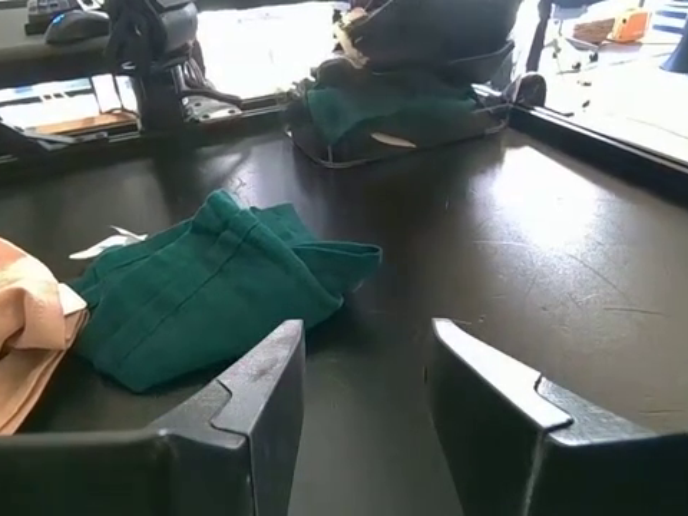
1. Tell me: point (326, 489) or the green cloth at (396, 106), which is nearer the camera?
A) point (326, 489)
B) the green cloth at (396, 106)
A)
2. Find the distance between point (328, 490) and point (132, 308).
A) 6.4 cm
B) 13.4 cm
B)
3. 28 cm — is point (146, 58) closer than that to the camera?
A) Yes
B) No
B)
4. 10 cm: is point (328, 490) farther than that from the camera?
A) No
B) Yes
B)
